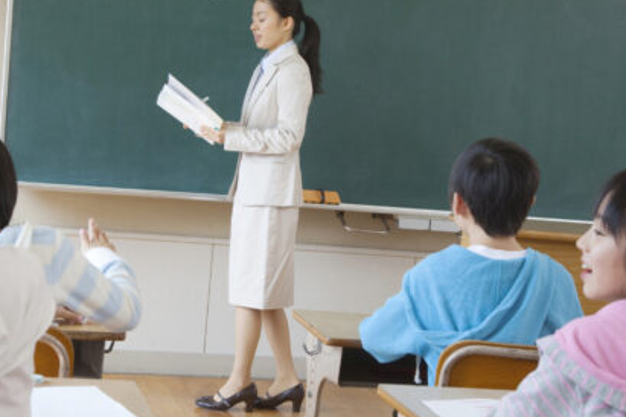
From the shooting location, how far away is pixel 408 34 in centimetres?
483

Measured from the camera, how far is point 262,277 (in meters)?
4.09

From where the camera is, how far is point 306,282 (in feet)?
16.4

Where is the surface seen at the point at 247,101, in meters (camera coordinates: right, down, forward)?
(-0.30, -0.48, 4.28)

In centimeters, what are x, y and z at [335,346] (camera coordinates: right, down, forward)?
(6, 36, 246)

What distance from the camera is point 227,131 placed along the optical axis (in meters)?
4.11

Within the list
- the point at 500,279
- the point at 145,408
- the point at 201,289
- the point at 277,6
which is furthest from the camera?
the point at 201,289

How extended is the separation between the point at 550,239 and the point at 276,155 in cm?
130

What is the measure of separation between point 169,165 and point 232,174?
1.03 feet

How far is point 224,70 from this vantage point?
4.63 meters

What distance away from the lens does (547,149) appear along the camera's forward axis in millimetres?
5000

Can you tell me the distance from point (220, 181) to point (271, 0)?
1.01 metres

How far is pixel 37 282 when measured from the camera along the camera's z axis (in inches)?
46.6

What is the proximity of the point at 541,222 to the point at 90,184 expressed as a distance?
2314 mm

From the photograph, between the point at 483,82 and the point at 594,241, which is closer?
the point at 594,241

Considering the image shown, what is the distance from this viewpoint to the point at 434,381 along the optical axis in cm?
217

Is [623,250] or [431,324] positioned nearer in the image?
[623,250]

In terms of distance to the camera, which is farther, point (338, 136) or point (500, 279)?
point (338, 136)

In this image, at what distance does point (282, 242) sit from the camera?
4145mm

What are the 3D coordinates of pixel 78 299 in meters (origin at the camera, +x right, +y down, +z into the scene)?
(-0.35, 0.14, 1.41)

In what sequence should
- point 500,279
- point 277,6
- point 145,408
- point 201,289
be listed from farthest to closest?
point 201,289 → point 277,6 → point 500,279 → point 145,408

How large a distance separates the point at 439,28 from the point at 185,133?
1389 millimetres

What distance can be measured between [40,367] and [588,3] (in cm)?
389
